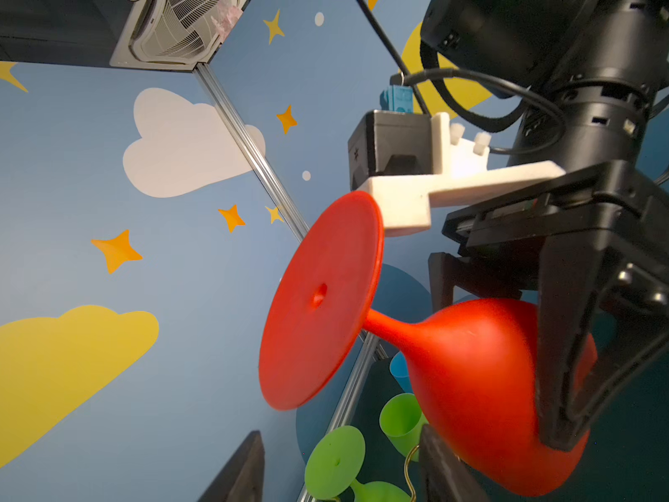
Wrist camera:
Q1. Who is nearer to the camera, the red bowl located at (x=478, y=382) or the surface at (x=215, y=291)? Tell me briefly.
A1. The red bowl located at (x=478, y=382) is nearer.

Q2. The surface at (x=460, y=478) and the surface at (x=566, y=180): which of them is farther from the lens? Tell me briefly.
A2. That's the surface at (x=566, y=180).

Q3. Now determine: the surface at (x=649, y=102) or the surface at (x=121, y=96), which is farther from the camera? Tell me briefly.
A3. The surface at (x=121, y=96) is farther.

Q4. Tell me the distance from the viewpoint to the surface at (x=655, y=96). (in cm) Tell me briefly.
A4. Somewhere near 13.6 cm.

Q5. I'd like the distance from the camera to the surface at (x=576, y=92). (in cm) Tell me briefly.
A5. About 14.9 cm from the camera.

